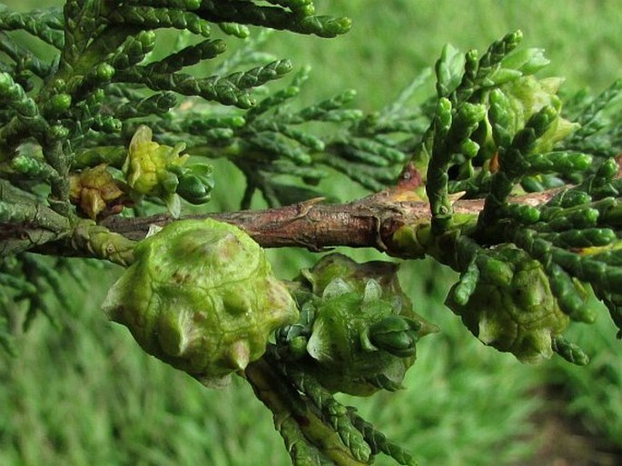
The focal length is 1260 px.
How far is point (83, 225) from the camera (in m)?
0.102
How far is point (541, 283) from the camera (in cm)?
9.4
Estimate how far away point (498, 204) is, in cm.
9.6
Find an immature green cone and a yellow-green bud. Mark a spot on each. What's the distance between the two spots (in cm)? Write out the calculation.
Immature green cone: at (202, 299), depth ≈ 8.9 cm
Yellow-green bud: at (151, 163), depth ≈ 10.3 cm
Gap across the image ≈ 1.2 cm
Depth gap = 10.3 − 8.9 = 1.4 cm
Distance = √(gap across the image² + depth gap²) = √(1.2² + 1.4²) = 1.8 cm
